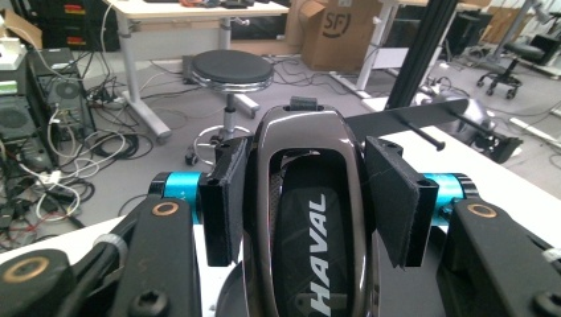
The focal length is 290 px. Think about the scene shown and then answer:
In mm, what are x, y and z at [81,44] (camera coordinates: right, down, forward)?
(-1472, -847, 2103)

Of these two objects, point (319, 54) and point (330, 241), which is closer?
point (330, 241)

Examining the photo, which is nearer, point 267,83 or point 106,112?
point 267,83

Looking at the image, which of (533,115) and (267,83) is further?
(533,115)

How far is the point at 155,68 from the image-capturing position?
6.851ft

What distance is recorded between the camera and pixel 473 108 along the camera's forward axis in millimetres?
1751

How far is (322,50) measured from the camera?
2492 mm

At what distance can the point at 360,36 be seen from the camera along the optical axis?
2497 mm

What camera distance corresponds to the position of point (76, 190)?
44.59 inches

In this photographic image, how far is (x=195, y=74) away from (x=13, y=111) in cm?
66.7

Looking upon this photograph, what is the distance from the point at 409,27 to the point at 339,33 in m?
0.550

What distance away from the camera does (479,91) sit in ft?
9.373

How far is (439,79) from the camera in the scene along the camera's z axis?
9.340ft

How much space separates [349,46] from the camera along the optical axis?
2538mm

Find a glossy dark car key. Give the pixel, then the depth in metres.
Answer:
[307,218], 0.090 metres

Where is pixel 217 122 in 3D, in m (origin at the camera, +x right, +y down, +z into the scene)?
(-0.365, -0.212, 1.664)

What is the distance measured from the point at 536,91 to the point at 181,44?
3715mm

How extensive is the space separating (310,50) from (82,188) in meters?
2.079
